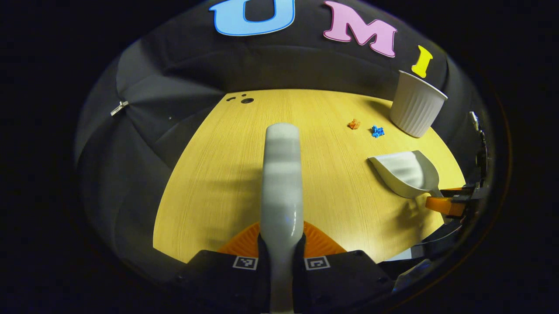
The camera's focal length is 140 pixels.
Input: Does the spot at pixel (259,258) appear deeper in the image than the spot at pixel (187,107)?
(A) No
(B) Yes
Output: A
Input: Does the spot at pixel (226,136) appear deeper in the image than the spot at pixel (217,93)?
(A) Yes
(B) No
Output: B
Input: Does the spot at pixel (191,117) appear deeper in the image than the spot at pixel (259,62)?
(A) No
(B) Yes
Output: B
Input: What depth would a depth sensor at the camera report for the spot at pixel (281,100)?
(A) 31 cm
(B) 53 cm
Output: B
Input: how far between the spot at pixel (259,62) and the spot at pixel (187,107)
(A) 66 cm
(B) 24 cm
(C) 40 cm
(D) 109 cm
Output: C
